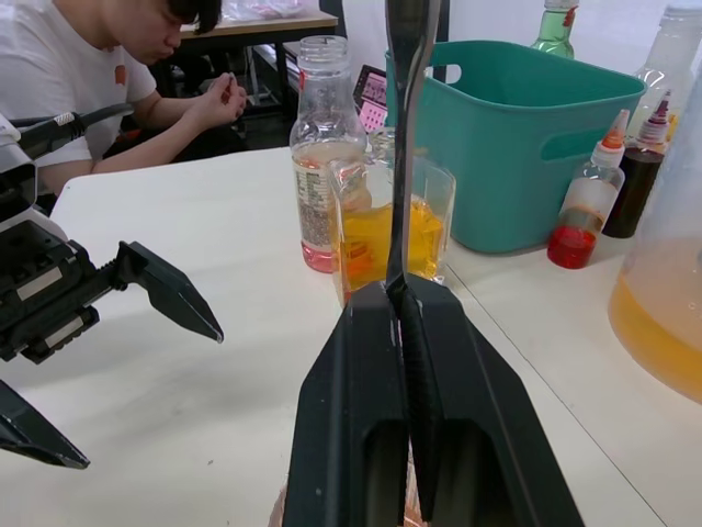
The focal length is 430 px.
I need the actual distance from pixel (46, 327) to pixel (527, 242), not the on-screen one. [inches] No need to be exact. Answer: 16 inches
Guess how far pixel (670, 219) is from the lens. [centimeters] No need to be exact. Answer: 29 centimeters
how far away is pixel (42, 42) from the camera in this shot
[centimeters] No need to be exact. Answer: 73 centimeters
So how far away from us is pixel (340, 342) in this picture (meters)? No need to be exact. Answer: 0.07 meters
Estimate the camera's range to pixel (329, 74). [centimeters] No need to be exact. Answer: 33 centimeters
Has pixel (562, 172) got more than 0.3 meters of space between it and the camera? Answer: yes
